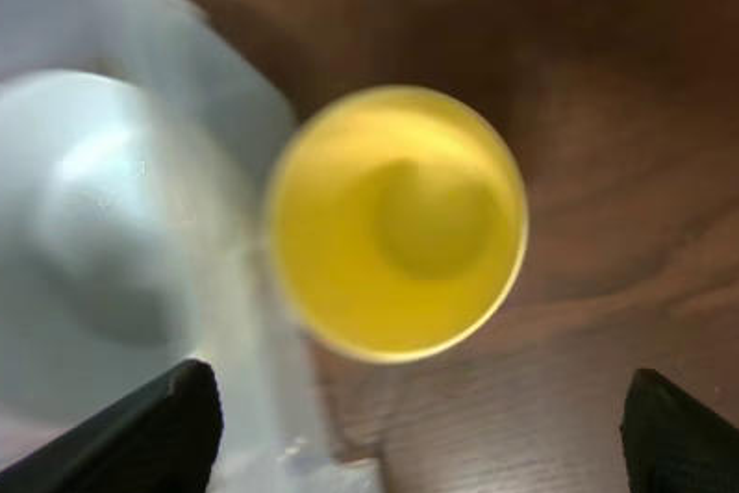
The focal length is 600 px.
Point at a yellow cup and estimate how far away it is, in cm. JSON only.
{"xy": [400, 217], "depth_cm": 24.6}
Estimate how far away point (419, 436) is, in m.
0.25
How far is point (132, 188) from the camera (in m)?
0.25
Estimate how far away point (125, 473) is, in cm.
6.8
